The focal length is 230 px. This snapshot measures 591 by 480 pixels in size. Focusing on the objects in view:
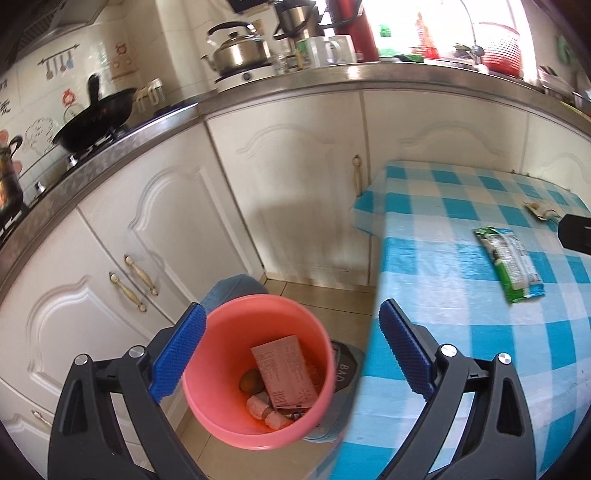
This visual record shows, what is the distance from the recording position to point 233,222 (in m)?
0.73

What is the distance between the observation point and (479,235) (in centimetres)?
22.0

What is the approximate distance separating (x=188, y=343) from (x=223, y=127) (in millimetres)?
593

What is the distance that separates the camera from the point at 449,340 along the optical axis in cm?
14.9

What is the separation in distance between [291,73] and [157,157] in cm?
35.1

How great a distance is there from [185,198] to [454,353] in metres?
0.60

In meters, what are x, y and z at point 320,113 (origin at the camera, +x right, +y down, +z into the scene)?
(0.061, -0.281, 0.437)

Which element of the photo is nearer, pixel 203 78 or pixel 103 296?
pixel 103 296

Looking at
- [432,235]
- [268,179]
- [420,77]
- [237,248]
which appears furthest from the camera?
[237,248]

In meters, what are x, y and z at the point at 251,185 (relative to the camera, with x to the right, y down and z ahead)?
(-0.120, -0.167, 0.649)

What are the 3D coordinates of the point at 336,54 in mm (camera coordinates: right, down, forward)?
(123, -522, 461)

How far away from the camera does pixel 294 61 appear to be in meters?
0.49

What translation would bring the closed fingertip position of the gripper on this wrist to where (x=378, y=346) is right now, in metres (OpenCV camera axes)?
(0.073, 0.054, 0.036)

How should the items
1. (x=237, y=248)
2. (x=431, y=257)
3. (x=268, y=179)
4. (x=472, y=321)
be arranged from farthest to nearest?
(x=237, y=248)
(x=268, y=179)
(x=431, y=257)
(x=472, y=321)

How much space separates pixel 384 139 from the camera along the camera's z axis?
42.6 cm

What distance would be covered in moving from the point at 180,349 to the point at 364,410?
138mm

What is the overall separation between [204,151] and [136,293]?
0.41 m

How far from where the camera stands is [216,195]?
0.64m

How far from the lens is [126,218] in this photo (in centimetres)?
38.4

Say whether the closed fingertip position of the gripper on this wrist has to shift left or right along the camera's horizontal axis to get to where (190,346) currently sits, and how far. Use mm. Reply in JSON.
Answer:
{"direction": "left", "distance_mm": 46}

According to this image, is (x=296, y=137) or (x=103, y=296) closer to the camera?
(x=103, y=296)

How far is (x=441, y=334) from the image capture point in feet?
0.51

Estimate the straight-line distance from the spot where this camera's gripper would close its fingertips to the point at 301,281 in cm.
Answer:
82.6

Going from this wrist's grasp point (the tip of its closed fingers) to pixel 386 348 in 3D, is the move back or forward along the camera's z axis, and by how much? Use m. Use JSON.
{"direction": "forward", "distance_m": 0.034}

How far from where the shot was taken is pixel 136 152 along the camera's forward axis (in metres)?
0.37

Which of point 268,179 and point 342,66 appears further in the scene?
point 268,179

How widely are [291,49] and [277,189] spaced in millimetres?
565
